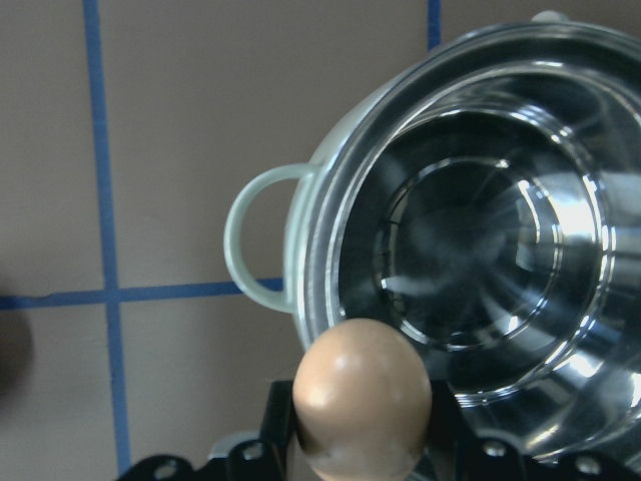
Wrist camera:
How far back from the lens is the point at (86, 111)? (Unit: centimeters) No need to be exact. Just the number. 32
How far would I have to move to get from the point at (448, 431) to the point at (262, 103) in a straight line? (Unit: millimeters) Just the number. 266
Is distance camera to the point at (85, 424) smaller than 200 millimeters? no
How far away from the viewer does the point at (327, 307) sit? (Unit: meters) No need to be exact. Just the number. 0.22
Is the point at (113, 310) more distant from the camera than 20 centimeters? yes
